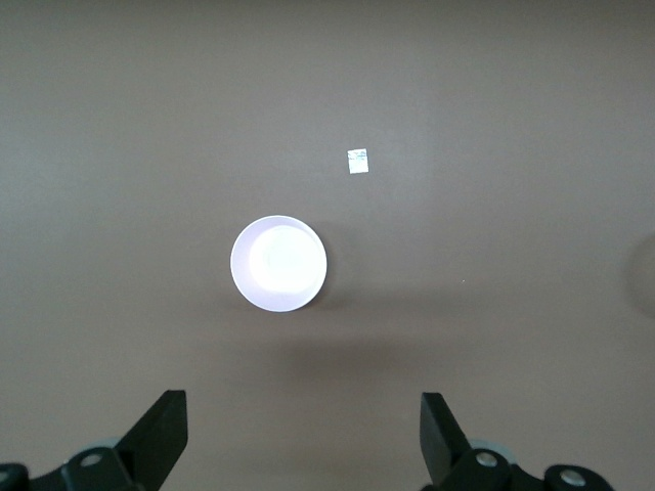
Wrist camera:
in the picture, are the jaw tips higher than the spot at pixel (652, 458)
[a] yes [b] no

[a]

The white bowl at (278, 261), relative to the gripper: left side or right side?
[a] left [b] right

[a]

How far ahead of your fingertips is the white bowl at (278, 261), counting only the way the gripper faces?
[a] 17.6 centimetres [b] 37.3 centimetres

[b]

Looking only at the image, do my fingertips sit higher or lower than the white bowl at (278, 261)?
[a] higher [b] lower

[b]

